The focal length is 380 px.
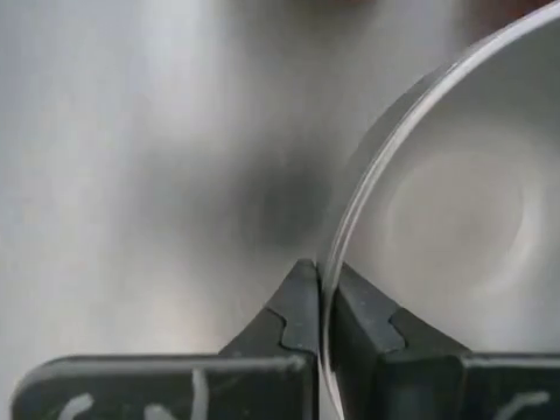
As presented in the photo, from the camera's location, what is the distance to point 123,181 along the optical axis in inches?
9.30

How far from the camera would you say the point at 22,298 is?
0.755 ft

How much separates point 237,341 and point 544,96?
0.124 metres

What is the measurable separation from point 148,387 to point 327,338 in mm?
63

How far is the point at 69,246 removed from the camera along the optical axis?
23.3 cm

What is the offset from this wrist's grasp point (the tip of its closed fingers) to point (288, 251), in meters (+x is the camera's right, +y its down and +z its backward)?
(-0.006, 0.009, -0.157)

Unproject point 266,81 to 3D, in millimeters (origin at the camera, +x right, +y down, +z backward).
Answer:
(-9, -85, -250)

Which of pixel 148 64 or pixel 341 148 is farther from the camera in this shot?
pixel 341 148

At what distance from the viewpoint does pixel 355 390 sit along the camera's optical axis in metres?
0.074

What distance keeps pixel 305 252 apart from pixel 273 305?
193 mm

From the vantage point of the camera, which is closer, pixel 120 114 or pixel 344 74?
pixel 120 114

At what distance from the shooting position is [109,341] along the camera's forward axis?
0.244 m

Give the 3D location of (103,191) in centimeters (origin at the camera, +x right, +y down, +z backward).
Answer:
(-10.9, -1.1, -23.4)

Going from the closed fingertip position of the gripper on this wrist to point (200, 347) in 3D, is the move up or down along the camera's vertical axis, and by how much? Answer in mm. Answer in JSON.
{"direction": "down", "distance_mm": 74}

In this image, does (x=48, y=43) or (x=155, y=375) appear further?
(x=48, y=43)

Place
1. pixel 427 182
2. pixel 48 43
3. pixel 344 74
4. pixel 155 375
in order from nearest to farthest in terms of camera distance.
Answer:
pixel 155 375 < pixel 427 182 < pixel 48 43 < pixel 344 74

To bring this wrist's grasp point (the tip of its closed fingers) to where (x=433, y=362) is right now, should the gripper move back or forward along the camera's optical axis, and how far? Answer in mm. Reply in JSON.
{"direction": "back", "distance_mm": 66}

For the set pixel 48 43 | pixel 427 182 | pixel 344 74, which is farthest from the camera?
pixel 344 74

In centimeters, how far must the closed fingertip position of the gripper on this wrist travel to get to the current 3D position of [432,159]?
6.0

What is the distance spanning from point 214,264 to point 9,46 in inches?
6.84

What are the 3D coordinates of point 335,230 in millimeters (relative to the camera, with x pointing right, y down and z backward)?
(13, 5, -90)

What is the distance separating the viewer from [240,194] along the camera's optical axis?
10.00 inches

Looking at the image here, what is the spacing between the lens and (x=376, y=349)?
6.0cm

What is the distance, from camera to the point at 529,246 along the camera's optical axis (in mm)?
146

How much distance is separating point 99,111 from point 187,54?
64 mm

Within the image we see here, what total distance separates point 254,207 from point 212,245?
0.038m

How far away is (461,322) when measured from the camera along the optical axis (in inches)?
5.75
